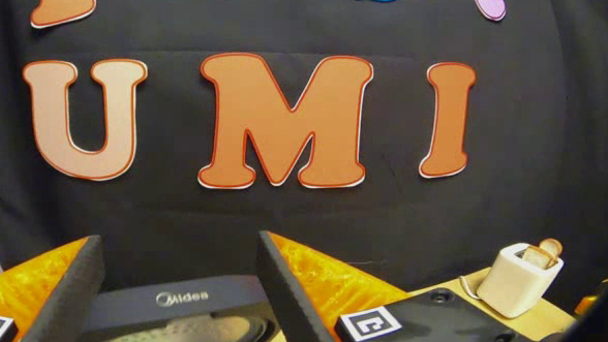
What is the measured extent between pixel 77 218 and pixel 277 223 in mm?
483

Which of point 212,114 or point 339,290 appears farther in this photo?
point 212,114

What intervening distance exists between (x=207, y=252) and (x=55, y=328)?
0.695 meters

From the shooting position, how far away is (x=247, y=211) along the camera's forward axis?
2.363 feet

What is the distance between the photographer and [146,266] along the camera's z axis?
72.9cm

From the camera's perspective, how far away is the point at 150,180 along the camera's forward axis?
2.174ft

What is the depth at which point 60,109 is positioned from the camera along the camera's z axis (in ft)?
1.886

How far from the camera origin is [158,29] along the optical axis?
577 millimetres

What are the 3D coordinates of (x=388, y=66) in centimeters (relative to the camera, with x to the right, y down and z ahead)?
(20.4, -24.5, 70.3)

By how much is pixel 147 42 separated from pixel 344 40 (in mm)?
429

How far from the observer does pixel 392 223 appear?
808mm

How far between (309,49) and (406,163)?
1.228 feet

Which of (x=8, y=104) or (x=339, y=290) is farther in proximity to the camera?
(x=8, y=104)

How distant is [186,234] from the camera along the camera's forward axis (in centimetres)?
71.4

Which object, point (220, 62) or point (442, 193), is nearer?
point (220, 62)

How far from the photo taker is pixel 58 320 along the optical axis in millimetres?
78

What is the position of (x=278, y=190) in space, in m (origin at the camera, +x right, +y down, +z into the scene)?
(-0.053, 0.048, 0.719)
